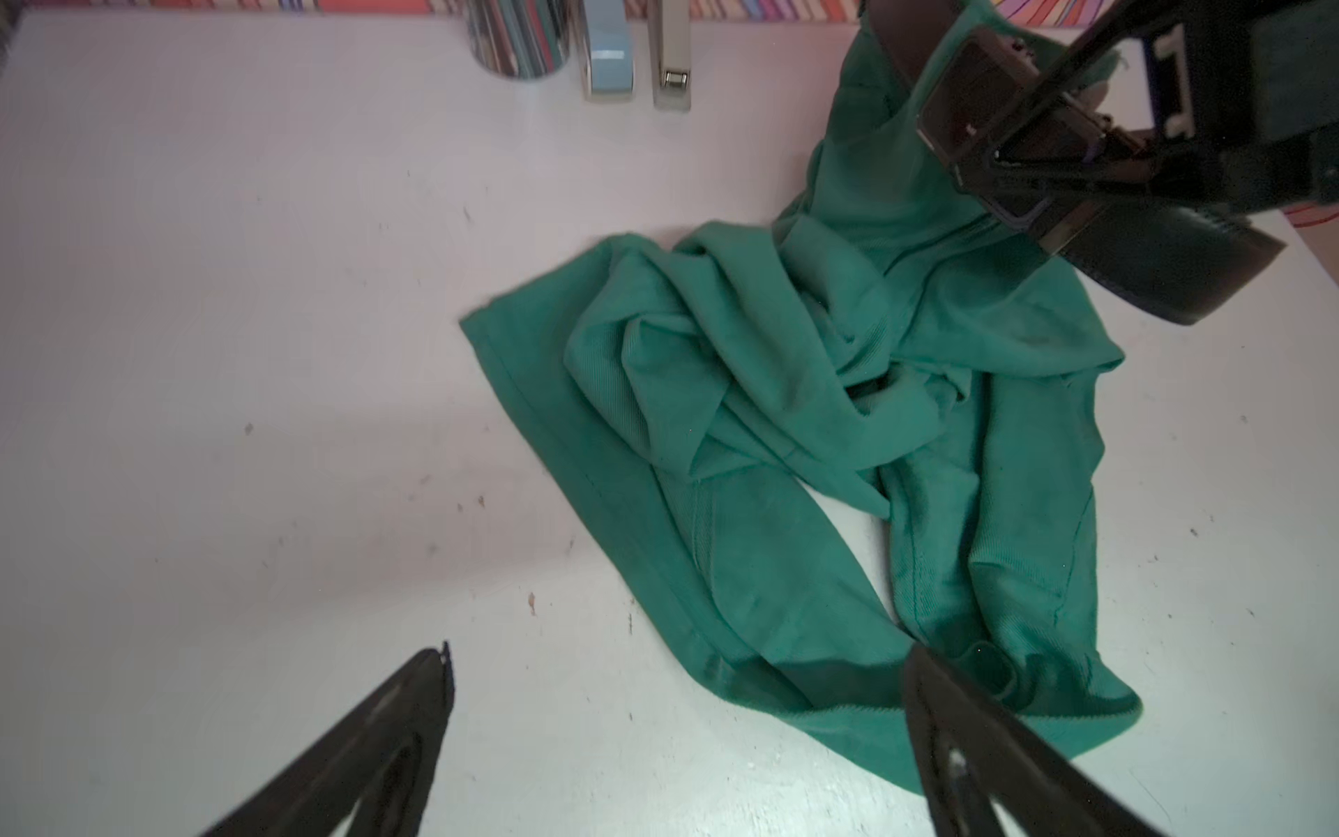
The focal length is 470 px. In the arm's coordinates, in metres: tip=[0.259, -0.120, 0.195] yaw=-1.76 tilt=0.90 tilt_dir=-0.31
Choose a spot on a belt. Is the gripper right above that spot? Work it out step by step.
Belt: at (1174, 261)
Spot straight below the gripper: (620, 653)
Gap right in the image ~ 0.179 m
Gap up in the image ~ 0.120 m
Image right, in the arm's axes = (cos(yaw), sin(yaw)) = (cos(-1.76), sin(-1.76)) = (-0.188, -0.982)
Image up, in the arm's axes = (-sin(yaw), cos(yaw)) = (0.982, -0.188)
Move = gap right * image right + gap up * image up = 0.179 * (-0.188, -0.982) + 0.120 * (0.982, -0.188) = (0.084, -0.198) m
Target = tip + move = (0.259, -0.120) + (0.084, -0.198) = (0.343, -0.318) m
Distance to move = sqrt(0.084**2 + (-0.198)**2) = 0.215 m
Lined up (within 0.02 m)? 0.215 >= 0.02, so no
